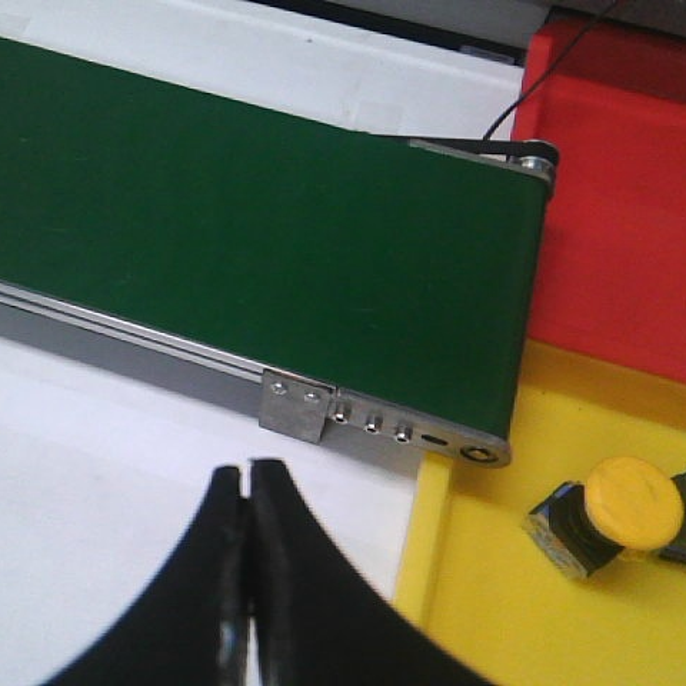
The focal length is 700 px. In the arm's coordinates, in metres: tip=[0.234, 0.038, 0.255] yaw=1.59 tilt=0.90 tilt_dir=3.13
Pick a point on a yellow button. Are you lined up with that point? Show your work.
Yellow button: pixel (619, 518)
Going straight down, the gripper lands at: (241, 668)
Offset right in the picture ≈ 0.150 m
Offset up in the picture ≈ 0.047 m
Picture right, in the arm's axes = (cos(yaw), sin(yaw)) = (cos(1.59), sin(1.59)) = (-0.019, 1.000)
Picture up, in the arm's axes = (-sin(yaw), cos(yaw)) = (-1.000, -0.019)
Move = offset right × picture right + offset up × picture up = 0.150 × (-0.019, 1.000) + 0.047 × (-1.000, -0.019) = (-0.050, 0.149) m
New position = tip + move = (0.234, 0.038) + (-0.050, 0.149) = (0.184, 0.187) m
Length of the move = √((-0.050)² + 0.149²) = 0.157 m
Lined up (within 0.02 m)? 0.157 ≥ 0.02, so no
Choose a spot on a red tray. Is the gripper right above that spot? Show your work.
Red tray: pixel (626, 199)
Going straight down, the gripper lands at: (241, 668)
Offset right in the picture ≈ 0.248 m
Offset up in the picture ≈ 0.269 m
Picture right, in the arm's axes = (cos(yaw), sin(yaw)) = (cos(1.59), sin(1.59)) = (-0.019, 1.000)
Picture up, in the arm's axes = (-sin(yaw), cos(yaw)) = (-1.000, -0.019)
Move = offset right × picture right + offset up × picture up = 0.248 × (-0.019, 1.000) + 0.269 × (-1.000, -0.019) = (-0.274, 0.243) m
New position = tip + move = (0.234, 0.038) + (-0.274, 0.243) = (-0.040, 0.281) m
Length of the move = √((-0.274)² + 0.243²) = 0.366 m
Lined up (within 0.02 m)? 0.366 ≥ 0.02, so no
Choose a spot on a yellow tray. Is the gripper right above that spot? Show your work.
Yellow tray: pixel (505, 616)
Going straight down, the gripper lands at: (241, 668)
Offset right in the picture ≈ 0.124 m
Offset up in the picture ≈ 0.022 m
Picture right, in the arm's axes = (cos(yaw), sin(yaw)) = (cos(1.59), sin(1.59)) = (-0.019, 1.000)
Picture up, in the arm's axes = (-sin(yaw), cos(yaw)) = (-1.000, -0.019)
Move = offset right × picture right + offset up × picture up = 0.124 × (-0.019, 1.000) + 0.022 × (-1.000, -0.019) = (-0.024, 0.124) m
New position = tip + move = (0.234, 0.038) + (-0.024, 0.124) = (0.210, 0.162) m
Length of the move = √((-0.024)² + 0.124²) = 0.126 m
Lined up (within 0.02 m)? 0.126 ≥ 0.02, so no
